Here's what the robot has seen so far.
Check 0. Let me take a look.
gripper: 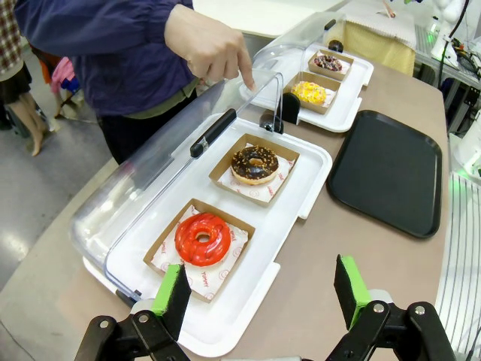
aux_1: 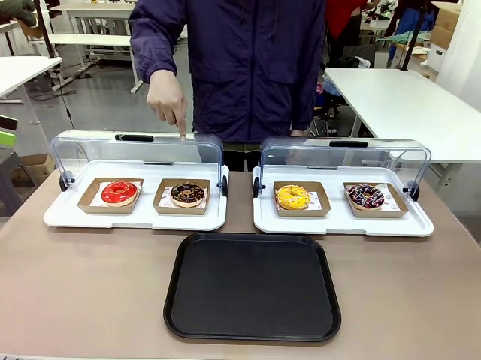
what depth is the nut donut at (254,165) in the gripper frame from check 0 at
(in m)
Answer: 0.531
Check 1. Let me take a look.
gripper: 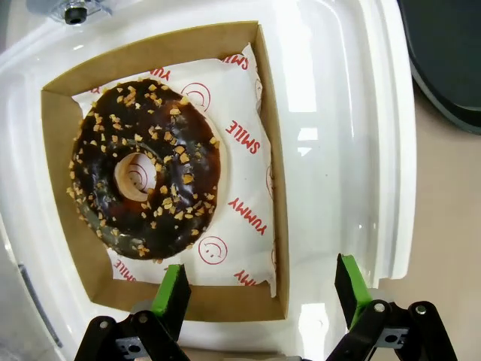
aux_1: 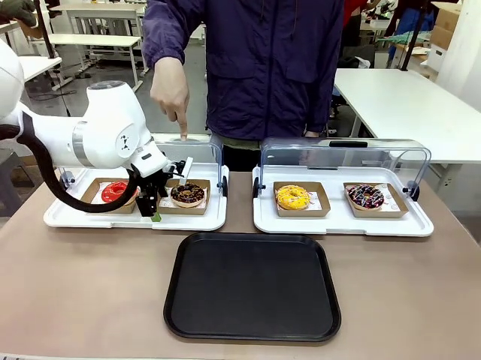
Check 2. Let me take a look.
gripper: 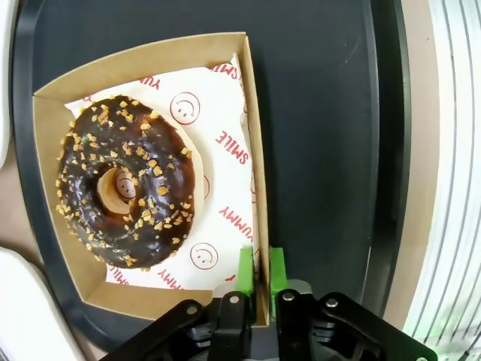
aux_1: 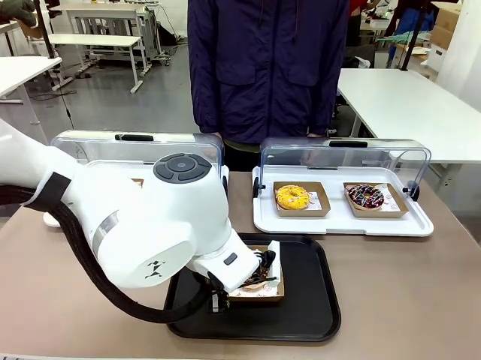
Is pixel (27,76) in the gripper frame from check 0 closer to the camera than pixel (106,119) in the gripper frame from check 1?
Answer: No.
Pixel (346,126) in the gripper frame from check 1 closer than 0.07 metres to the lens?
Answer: No.
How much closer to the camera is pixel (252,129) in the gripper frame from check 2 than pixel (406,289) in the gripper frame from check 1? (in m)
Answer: 0.029
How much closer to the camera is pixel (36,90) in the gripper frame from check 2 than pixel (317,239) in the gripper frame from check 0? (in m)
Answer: 0.298
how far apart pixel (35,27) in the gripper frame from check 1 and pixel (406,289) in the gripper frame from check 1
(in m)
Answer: 0.322
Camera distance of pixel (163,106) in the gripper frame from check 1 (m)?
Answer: 0.117
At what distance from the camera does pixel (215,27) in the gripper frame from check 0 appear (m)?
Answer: 0.323
